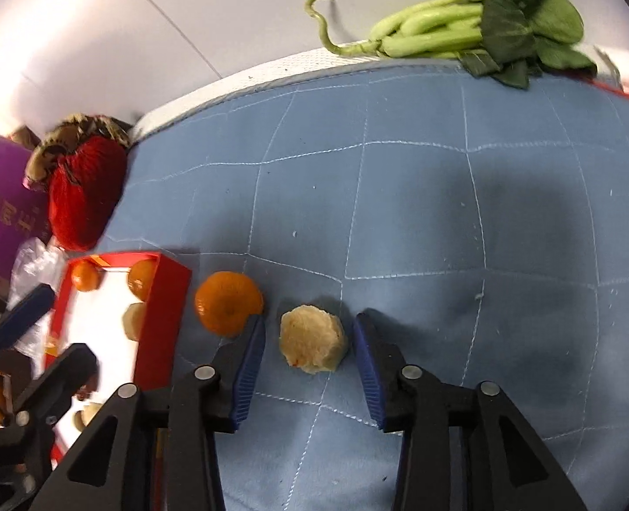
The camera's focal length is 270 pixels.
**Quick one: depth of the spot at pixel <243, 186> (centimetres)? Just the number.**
17.4

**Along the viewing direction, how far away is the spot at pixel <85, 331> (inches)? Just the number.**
8.4

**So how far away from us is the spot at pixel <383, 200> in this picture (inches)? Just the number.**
5.1

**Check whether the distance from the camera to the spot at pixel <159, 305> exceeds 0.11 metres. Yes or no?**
Yes

